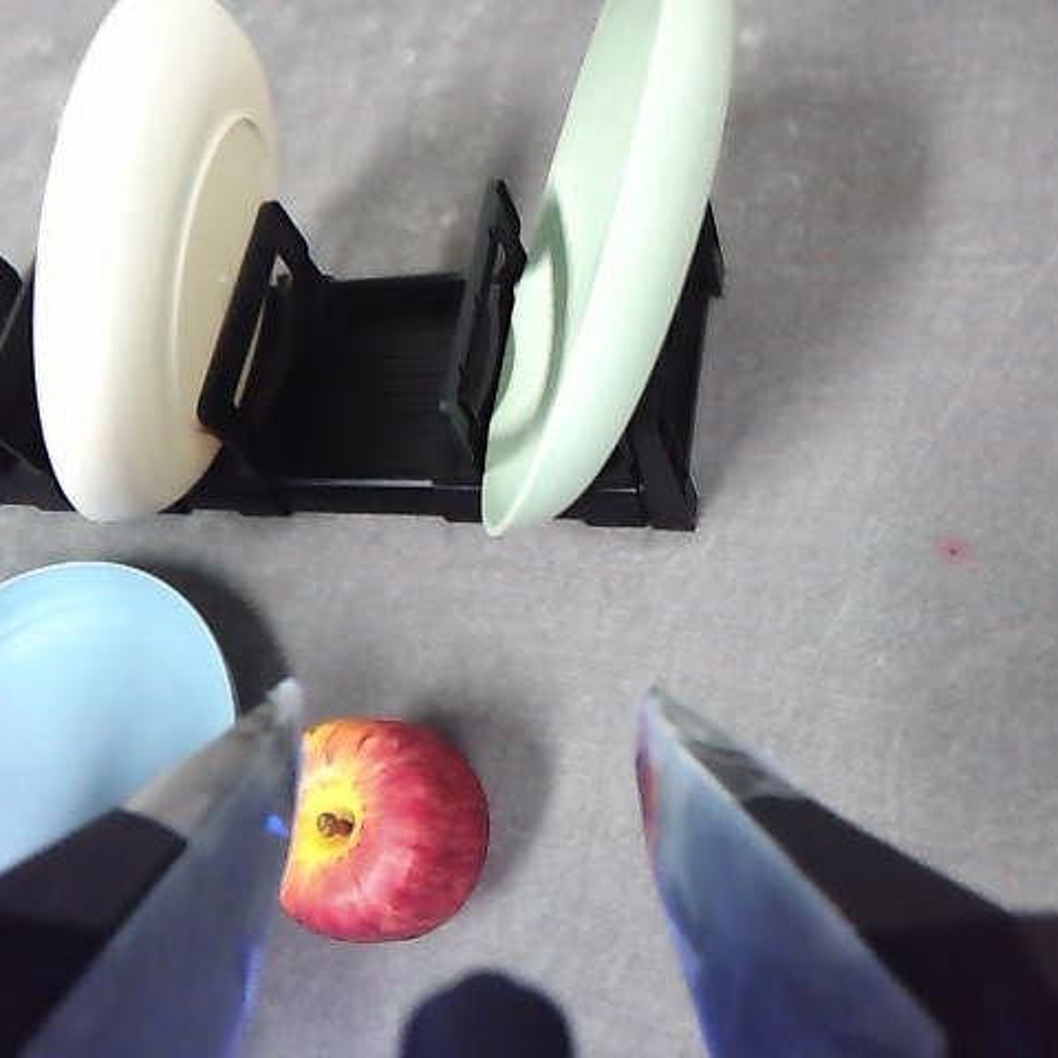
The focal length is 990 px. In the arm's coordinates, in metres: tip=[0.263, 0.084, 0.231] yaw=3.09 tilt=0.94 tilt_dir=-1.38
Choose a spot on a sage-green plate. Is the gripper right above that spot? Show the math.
Sage-green plate: pixel (609, 245)
Where the gripper would land: (681, 942)
Offset right in the picture ~ 0.018 m (measured parallel to the ground, though from here the point appears left of the landing spot)
Offset up in the picture ~ 0.129 m
Picture right, in the arm's axes = (cos(yaw), sin(yaw)) = (cos(3.09), sin(3.09)) = (-0.999, 0.052)
Picture up, in the arm's axes = (-sin(yaw), cos(yaw)) = (-0.052, -0.999)
Move = offset right * picture right + offset up * picture up = 0.018 * (-0.999, 0.052) + 0.129 * (-0.052, -0.999) = (-0.025, -0.128) m
Target = tip + move = (0.263, 0.084) + (-0.025, -0.128) = (0.238, -0.044) m
Length of the move = sqrt((-0.025)**2 + (-0.128)**2) = 0.130 m
Lined up (within 0.02 m)? 0.130 >= 0.02, so no
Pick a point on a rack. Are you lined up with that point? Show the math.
Rack: pixel (369, 397)
Where the gripper would land: (681, 942)
Offset right in the picture ~ -0.113 m
Offset up in the picture ~ 0.228 m
Picture right, in the arm's axes = (cos(yaw), sin(yaw)) = (cos(3.09), sin(3.09)) = (-0.999, 0.052)
Picture up, in the arm's axes = (-sin(yaw), cos(yaw)) = (-0.052, -0.999)
Move = offset right * picture right + offset up * picture up = -0.113 * (-0.999, 0.052) + 0.228 * (-0.052, -0.999) = (0.101, -0.234) m
Target = tip + move = (0.263, 0.084) + (0.101, -0.234) = (0.364, -0.150) m
Length of the move = sqrt(0.101**2 + (-0.234)**2) = 0.255 m
Lined up (within 0.02 m)? 0.255 >= 0.02, so no
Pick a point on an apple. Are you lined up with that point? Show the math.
Apple: pixel (391, 827)
Where the gripper would land: (681, 942)
Offset right in the picture ~ -0.076 m
Offset up in the picture ~ 0.027 m
Picture right, in the arm's axes = (cos(yaw), sin(yaw)) = (cos(3.09), sin(3.09)) = (-0.999, 0.052)
Picture up, in the arm's axes = (-sin(yaw), cos(yaw)) = (-0.052, -0.999)
Move = offset right * picture right + offset up * picture up = -0.076 * (-0.999, 0.052) + 0.027 * (-0.052, -0.999) = (0.075, -0.031) m
Target = tip + move = (0.263, 0.084) + (0.075, -0.031) = (0.338, 0.053) m
Length of the move = sqrt(0.075**2 + (-0.031)**2) = 0.081 m
Lined up (within 0.02 m)? 0.081 >= 0.02, so no
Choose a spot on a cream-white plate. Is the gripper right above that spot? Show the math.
Cream-white plate: pixel (148, 265)
Where the gripper would land: (681, 942)
Offset right in the picture ~ -0.121 m
Offset up in the picture ~ 0.174 m
Picture right, in the arm's axes = (cos(yaw), sin(yaw)) = (cos(3.09), sin(3.09)) = (-0.999, 0.052)
Picture up, in the arm's axes = (-sin(yaw), cos(yaw)) = (-0.052, -0.999)
Move = offset right * picture right + offset up * picture up = -0.121 * (-0.999, 0.052) + 0.174 * (-0.052, -0.999) = (0.112, -0.180) m
Target = tip + move = (0.263, 0.084) + (0.112, -0.180) = (0.375, -0.096) m
Length of the move = sqrt(0.112**2 + (-0.180)**2) = 0.212 m
Lined up (within 0.02 m)? 0.212 >= 0.02, so no
